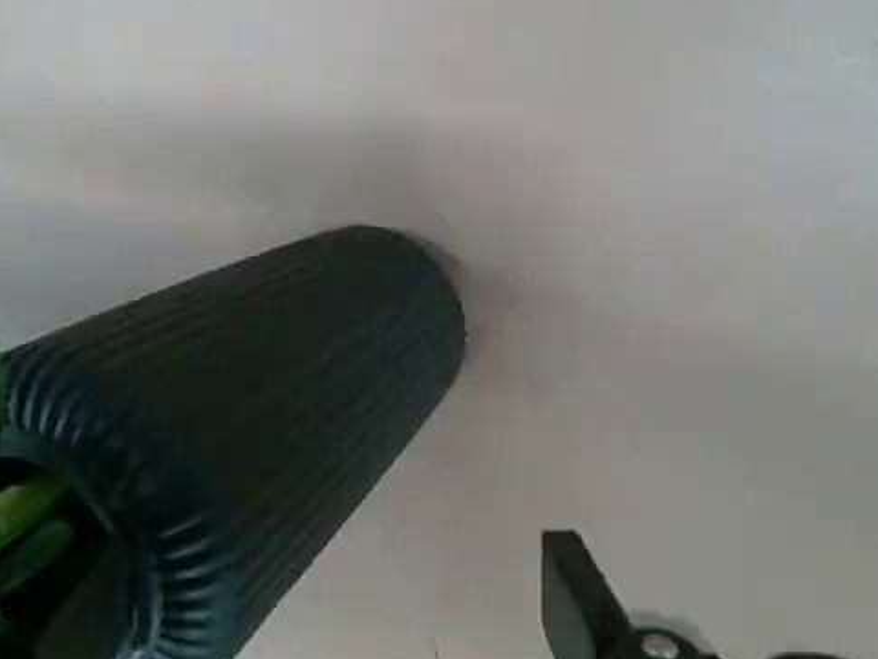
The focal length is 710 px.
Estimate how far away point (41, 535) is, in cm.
14.9
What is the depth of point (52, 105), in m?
0.365
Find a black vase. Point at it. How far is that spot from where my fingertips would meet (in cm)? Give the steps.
Where the fingertips would meet: pixel (340, 537), depth ≈ 15.6 cm
Black vase: pixel (224, 412), depth ≈ 17.5 cm
Forward = object depth - fingertip depth = 17.5 - 15.6 = 1.9 cm
Right of the fingertips ≈ -3.0 cm
Down from the fingertips ≈ -2.4 cm
Total distance = √(forward² + right² + down²) = √(1.9² + (-3.0)² + (-2.4)²) = 4.3 cm
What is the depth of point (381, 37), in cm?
30.5
